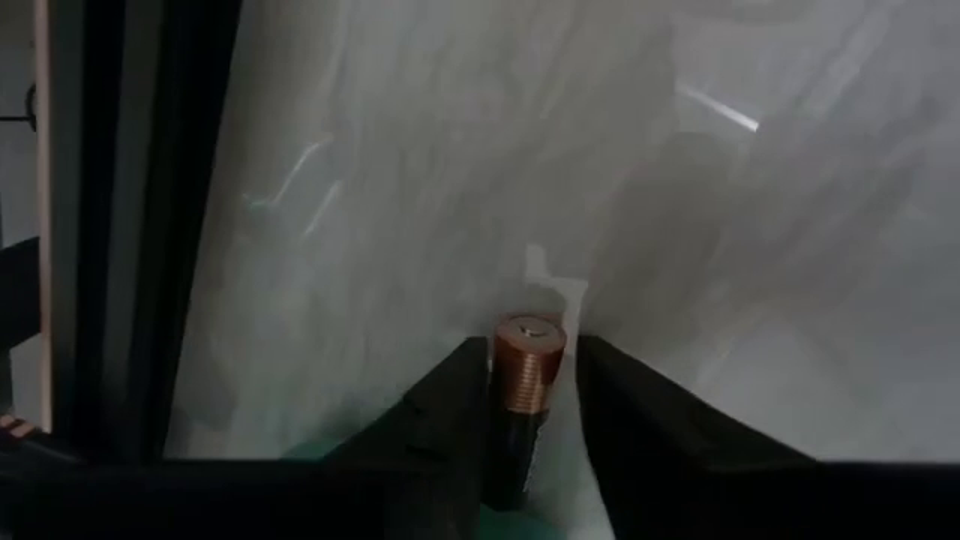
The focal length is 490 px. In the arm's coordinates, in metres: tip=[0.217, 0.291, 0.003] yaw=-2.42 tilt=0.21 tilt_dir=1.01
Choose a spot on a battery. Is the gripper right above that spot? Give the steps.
Battery: at (524, 393)
Spot straight below the gripper: (528, 359)
Offset right in the picture ≈ 0.001 m
Offset up in the picture ≈ 0.002 m
Picture right, in the arm's axes = (cos(yaw), sin(yaw)) = (cos(-2.42), sin(-2.42)) = (-0.751, -0.661)
Picture up, in the arm's axes = (-sin(yaw), cos(yaw)) = (0.661, -0.751)
Move = offset right × picture right + offset up × picture up = 0.001 × (-0.751, -0.661) + 0.002 × (0.661, -0.751) = (0.001, -0.002) m
New position = tip + move = (0.217, 0.291) + (0.001, -0.002) = (0.218, 0.289) m
Length of the move = √(0.001² + (-0.002)²) = 0.002 m
Lined up (within 0.02 m)? 0.002 < 0.02, so yes
